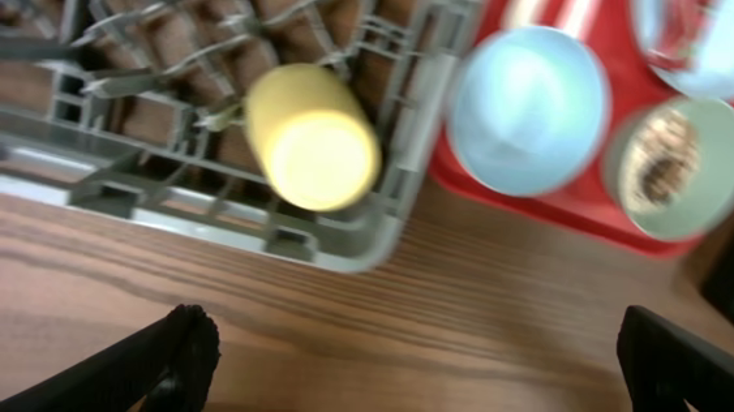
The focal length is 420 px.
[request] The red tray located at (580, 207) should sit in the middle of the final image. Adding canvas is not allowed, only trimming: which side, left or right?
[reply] left
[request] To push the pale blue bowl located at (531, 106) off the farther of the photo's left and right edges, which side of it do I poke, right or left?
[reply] right
